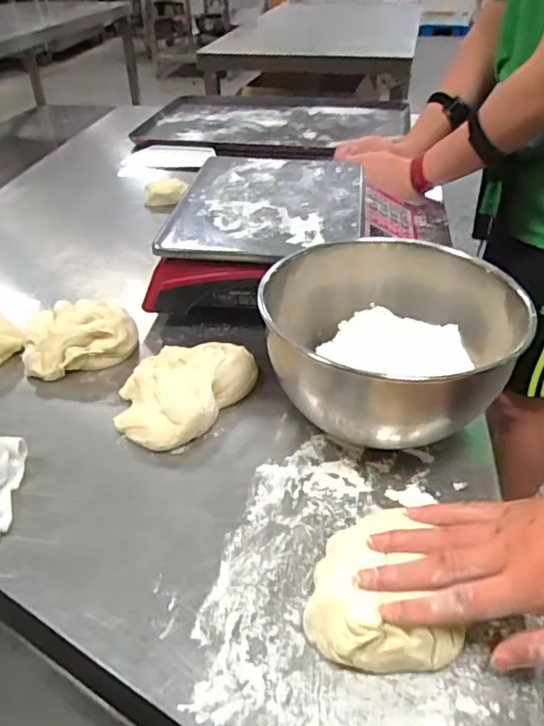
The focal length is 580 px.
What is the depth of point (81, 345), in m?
0.616
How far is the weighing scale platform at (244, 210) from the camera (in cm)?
72.0
